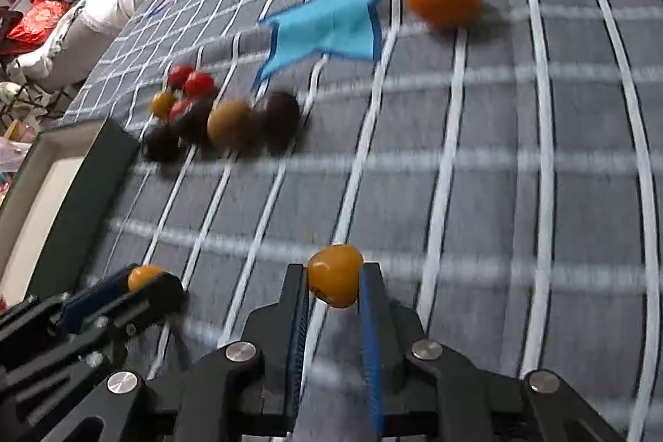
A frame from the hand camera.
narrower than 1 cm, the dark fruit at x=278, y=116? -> No
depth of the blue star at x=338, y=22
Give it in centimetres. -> About 22.0 cm
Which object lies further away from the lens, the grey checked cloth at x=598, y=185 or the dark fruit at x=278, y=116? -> The dark fruit
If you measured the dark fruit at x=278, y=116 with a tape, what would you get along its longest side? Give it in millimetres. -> About 31 mm
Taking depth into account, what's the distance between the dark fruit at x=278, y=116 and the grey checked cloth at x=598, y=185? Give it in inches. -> About 5.5 in
